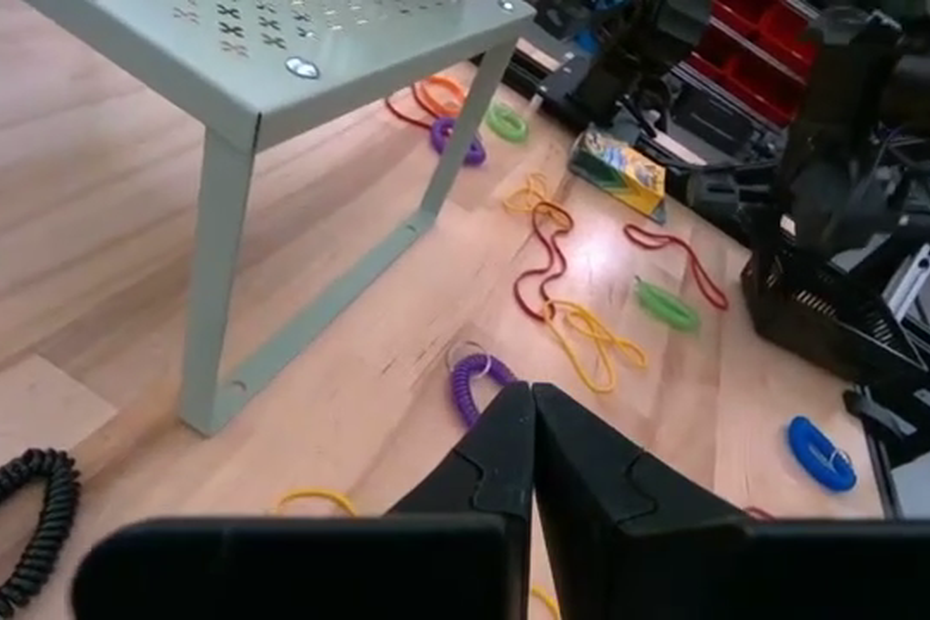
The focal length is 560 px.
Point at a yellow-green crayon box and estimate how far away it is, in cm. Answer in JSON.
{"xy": [608, 164], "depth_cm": 54.8}
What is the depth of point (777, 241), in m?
0.466
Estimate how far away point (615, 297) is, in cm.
43.8
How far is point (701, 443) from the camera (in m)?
0.366
